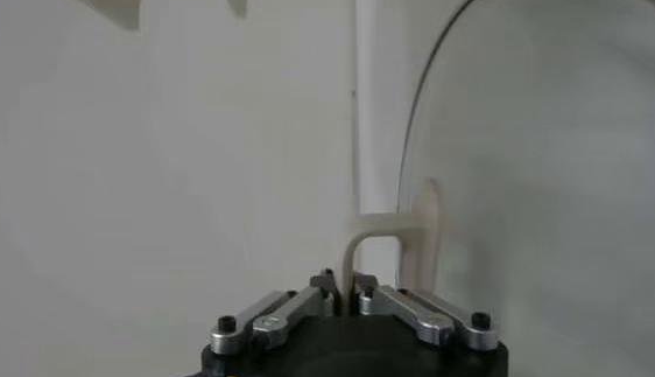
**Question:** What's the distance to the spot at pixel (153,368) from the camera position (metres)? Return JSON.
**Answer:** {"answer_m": 0.522}

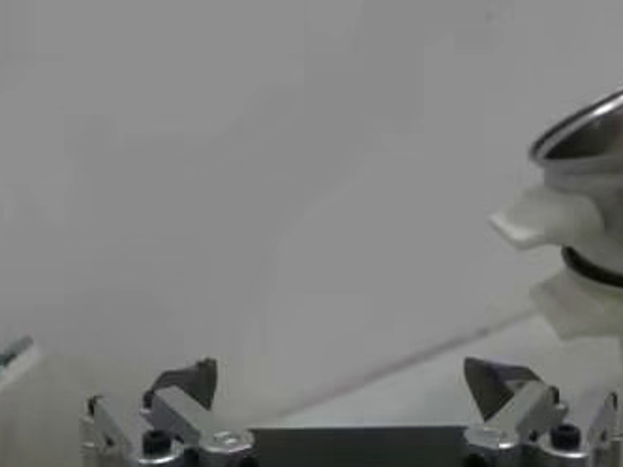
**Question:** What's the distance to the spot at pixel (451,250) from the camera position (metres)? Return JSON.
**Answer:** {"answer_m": 0.699}

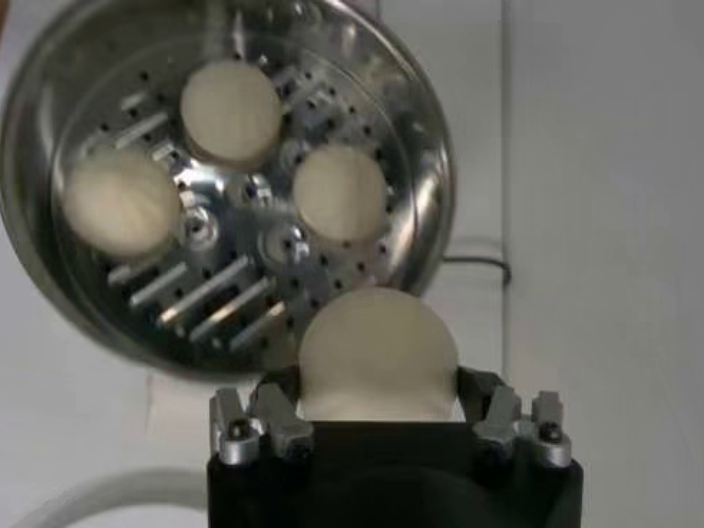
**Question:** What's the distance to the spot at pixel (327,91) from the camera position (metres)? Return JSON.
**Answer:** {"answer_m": 0.408}

